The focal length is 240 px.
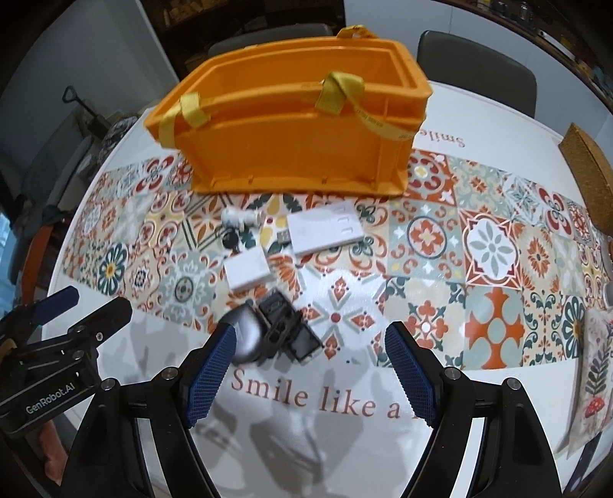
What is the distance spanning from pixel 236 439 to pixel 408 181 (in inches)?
14.37

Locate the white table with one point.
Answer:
(497, 114)

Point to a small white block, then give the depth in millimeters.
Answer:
[247, 270], 232 millimeters

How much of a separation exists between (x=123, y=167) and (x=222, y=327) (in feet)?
1.871

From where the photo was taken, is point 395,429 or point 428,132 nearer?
point 395,429

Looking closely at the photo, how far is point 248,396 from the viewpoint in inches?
8.15

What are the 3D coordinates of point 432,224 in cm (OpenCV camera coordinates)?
(14.3, -4.7, 24.8)

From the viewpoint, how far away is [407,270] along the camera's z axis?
233 mm

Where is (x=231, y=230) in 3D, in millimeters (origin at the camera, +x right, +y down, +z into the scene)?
(-96, -42, 278)

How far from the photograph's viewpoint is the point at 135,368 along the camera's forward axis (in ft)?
0.752

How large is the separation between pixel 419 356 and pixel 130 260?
1.273 ft

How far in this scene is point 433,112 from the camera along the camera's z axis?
12.93 inches

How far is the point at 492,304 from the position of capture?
0.667ft

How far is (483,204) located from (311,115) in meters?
0.248

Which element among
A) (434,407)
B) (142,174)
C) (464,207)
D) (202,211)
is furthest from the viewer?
(142,174)

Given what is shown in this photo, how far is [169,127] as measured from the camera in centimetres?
17.7

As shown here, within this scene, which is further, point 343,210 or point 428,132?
point 428,132

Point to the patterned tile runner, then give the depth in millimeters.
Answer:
[490,245], 228 millimeters

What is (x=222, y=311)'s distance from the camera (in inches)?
9.56

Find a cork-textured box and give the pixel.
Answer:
(587,173)

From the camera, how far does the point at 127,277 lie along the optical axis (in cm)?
28.1

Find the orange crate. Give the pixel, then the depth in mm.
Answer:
(298, 153), 232 mm
